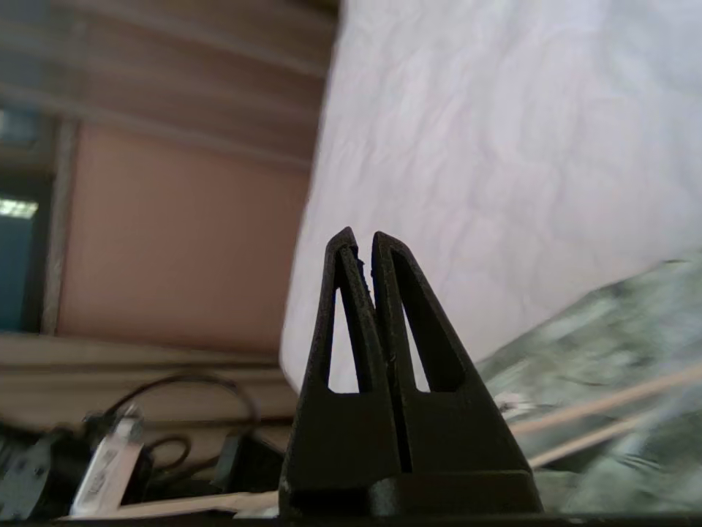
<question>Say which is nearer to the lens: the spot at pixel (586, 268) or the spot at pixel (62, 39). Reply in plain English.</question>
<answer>It's the spot at pixel (586, 268).</answer>
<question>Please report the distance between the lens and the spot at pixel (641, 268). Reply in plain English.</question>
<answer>Around 0.36 m.</answer>
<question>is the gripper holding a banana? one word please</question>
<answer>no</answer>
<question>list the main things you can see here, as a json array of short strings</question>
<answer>["black gripper fingers", "wrinkled white cloth or sheet", "grayish green patterned fabric", "thin light-colored sticks or strips", "black cable", "pink wall", "window"]</answer>
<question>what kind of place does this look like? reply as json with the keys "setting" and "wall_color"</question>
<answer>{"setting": "indoors", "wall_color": "pinkish"}</answer>
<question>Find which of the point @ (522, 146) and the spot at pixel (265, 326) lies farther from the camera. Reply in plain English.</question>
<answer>The spot at pixel (265, 326) is more distant.</answer>
